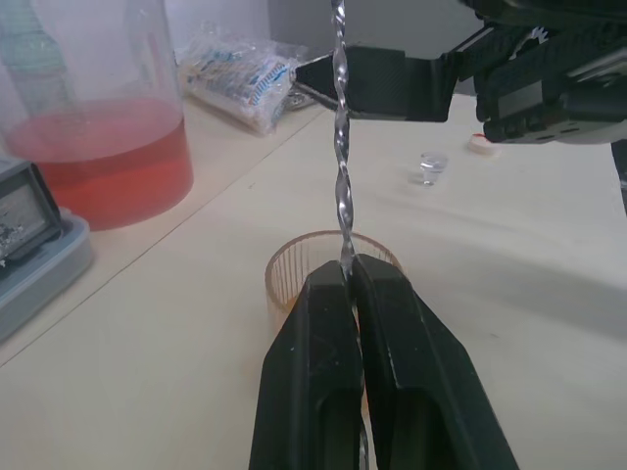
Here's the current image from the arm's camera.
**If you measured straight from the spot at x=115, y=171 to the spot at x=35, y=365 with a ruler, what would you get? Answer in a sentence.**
It's about 6.4 inches.

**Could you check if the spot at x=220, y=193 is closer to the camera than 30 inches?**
yep

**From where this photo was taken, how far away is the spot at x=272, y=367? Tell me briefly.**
2.5 inches from the camera.

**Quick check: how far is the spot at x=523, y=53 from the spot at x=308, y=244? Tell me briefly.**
Close to 5.1 inches.

